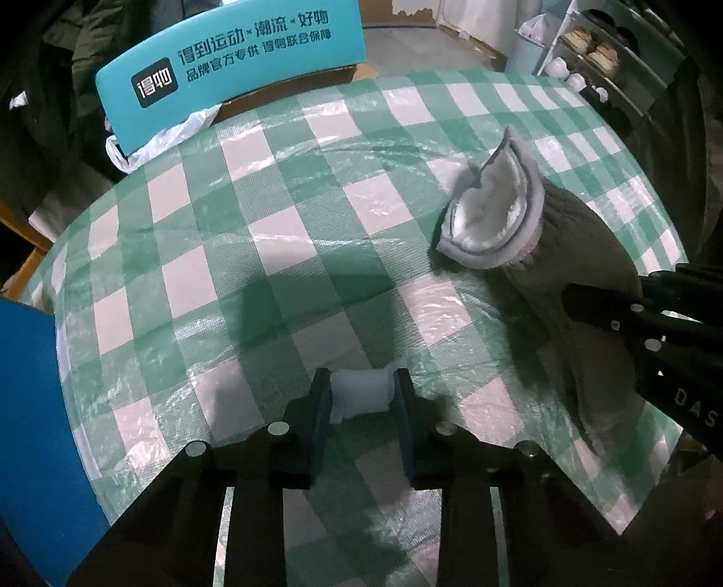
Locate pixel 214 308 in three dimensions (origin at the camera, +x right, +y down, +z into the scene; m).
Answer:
(-0.076, 0.002, 0.131)

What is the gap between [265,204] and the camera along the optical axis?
14.6cm

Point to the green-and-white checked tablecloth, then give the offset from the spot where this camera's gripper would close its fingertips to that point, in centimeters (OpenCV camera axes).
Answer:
[271, 253], offset (-4.7, -6.2, 1.1)

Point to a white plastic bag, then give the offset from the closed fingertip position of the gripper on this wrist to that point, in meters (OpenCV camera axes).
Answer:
(154,145), offset (-0.249, -0.227, 0.093)

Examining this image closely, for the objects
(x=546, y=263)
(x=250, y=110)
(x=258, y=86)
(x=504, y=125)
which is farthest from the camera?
(x=258, y=86)

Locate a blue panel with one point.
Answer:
(27, 407)

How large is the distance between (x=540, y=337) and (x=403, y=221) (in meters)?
0.11

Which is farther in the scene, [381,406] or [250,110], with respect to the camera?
[250,110]

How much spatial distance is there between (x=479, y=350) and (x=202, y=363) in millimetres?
145

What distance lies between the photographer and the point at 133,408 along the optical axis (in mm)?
106

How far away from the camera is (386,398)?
0.389 ft

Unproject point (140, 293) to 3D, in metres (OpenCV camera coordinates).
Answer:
(-0.129, -0.006, 0.125)

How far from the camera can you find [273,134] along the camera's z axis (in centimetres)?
15.1

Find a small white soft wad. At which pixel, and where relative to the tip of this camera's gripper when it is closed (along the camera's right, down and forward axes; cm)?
[359,395], offset (0.0, 0.6, -1.3)

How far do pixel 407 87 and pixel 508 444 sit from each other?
25.1 cm

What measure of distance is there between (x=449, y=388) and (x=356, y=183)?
4.97 inches

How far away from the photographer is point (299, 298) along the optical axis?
0.452 ft

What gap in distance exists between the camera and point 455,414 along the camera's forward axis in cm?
12.8

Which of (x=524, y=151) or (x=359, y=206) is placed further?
(x=359, y=206)

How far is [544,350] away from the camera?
0.14 m

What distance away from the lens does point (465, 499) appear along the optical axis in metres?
0.05
